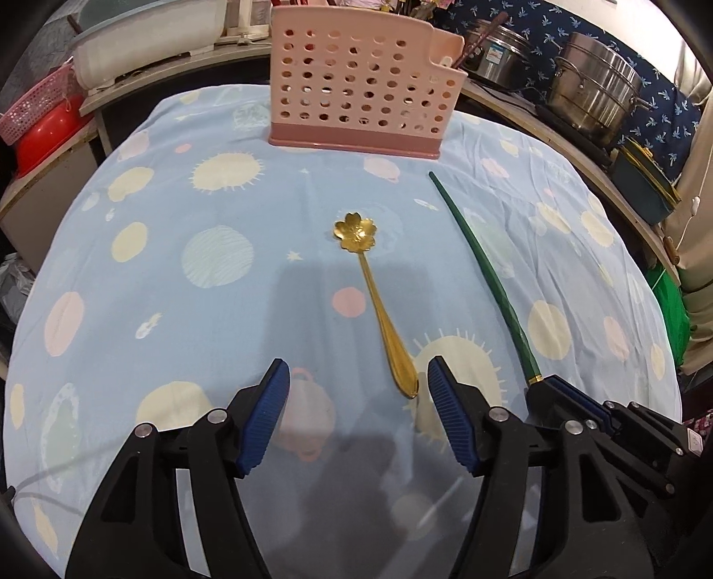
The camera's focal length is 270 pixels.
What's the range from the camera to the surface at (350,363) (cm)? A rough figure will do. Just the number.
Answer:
13
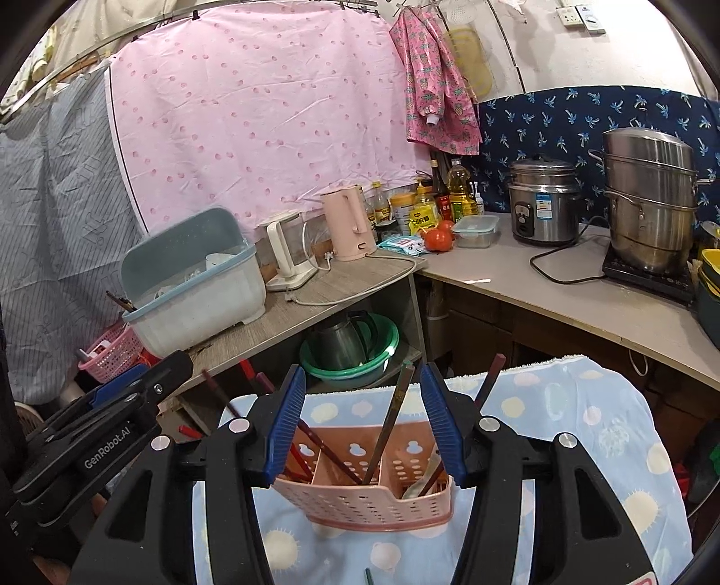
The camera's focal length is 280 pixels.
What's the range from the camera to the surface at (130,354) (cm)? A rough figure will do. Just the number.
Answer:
61
